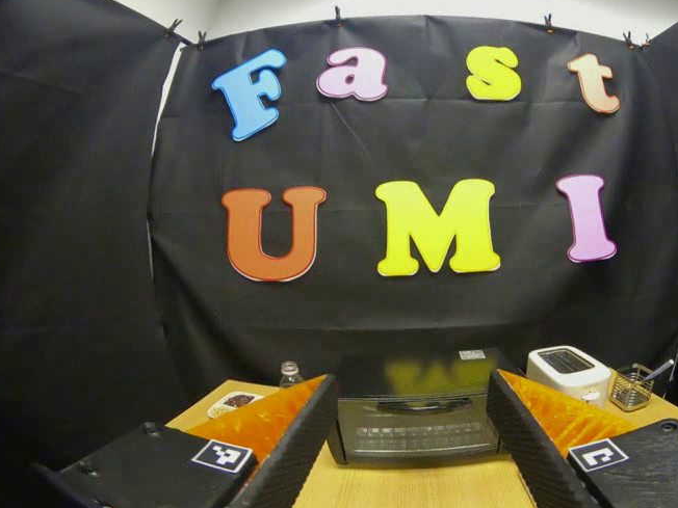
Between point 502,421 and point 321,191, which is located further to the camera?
point 321,191

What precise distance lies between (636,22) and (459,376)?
5.667ft

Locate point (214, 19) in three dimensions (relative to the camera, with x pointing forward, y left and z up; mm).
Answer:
(1043, 645, 1128)

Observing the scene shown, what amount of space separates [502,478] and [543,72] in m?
1.255

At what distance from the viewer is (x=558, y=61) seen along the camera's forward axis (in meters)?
0.757

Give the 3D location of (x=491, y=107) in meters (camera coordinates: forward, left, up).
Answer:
(0.832, -0.439, 0.505)

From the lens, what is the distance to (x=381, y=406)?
0.435 meters

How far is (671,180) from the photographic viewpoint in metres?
0.621

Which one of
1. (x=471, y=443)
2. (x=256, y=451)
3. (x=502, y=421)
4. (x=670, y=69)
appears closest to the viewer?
(x=256, y=451)

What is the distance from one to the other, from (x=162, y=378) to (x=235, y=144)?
33.35 inches

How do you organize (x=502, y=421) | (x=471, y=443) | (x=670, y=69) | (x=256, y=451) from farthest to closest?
1. (x=670, y=69)
2. (x=471, y=443)
3. (x=502, y=421)
4. (x=256, y=451)

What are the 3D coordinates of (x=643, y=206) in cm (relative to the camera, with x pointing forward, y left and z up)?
(66.8, -88.7, 15.1)

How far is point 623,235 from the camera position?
0.700m

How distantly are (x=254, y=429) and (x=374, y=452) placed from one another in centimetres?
47.6

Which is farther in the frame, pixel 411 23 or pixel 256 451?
pixel 411 23

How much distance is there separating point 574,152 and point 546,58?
0.418 meters

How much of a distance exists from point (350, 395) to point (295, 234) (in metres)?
0.574

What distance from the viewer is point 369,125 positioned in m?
0.908

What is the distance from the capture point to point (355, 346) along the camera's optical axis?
2.910 feet

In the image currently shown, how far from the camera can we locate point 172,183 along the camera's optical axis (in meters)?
0.921

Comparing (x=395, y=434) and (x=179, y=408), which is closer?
(x=395, y=434)

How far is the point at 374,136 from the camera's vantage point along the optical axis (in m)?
0.906

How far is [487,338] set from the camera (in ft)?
2.646
